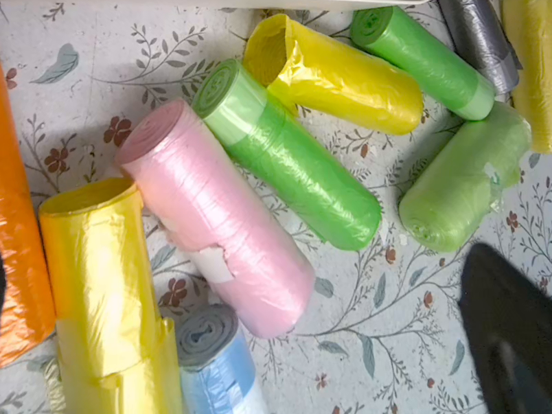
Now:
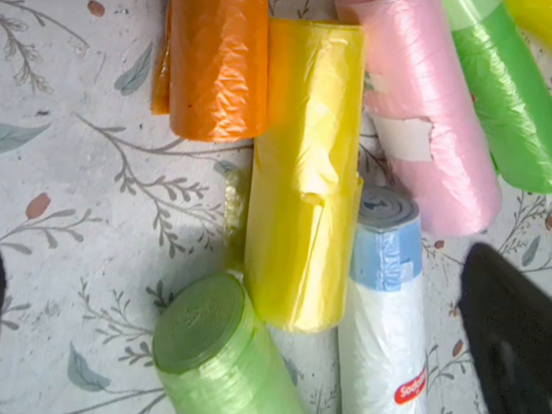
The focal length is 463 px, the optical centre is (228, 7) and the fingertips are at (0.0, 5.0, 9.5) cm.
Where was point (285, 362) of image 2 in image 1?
out of view
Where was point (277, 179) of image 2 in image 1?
[79, 370]
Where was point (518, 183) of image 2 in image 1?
[340, 246]
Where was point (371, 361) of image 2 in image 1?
out of view
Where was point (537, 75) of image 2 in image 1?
[326, 146]
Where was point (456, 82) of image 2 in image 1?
[241, 195]
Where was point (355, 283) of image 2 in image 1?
out of view
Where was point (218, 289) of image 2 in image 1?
out of view
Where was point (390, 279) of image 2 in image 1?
[220, 409]
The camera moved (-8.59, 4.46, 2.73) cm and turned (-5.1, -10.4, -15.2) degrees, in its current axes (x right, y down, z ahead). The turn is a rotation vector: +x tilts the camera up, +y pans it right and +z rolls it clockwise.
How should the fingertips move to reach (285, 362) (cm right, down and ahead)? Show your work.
Match in image 1: out of view, so can't triangulate
Depth by eye ≈ 25.4 cm
Right of the camera ≈ 3.1 cm
Down from the camera ≈ 18.3 cm
From the fingertips = (right, down, depth) − fingertips = (3.1, 18.3, 25.4) − (0.0, 5.0, 9.5) = (3.1, 13.3, 15.9) cm
Between the fingers? no
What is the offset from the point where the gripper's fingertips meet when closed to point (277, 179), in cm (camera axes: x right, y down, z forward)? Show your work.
Match in image 1: (79, 370)
Lens distortion: small
Corrected for the turn = (79, 370) rotated by (5.1, 10.4, 15.2) degrees = (99, 256)
Disparity in x = 99 − 277 = -178 px
Pixels from centre = 99 − 228 = -129 px
Depth = (focal length × move right − pixels from centre × move ahead) ÷ disparity = (463 × (-8.59) − (-129) × 2.73) ÷ (-178) = (-3977.17 − (-352.17)) ÷ (-178) = -3625 ÷ (-178) = 20.4 cm
Right of the camera ≈ 2.2 cm
Down from the camera ≈ 7.1 cm
From the fingertips = (right, down, depth) − fingertips = (2.2, 7.1, 20.4) − (0.0, 5.0, 9.5) = (2.2, 2.1, 10.9) cm
Between the fingers? no
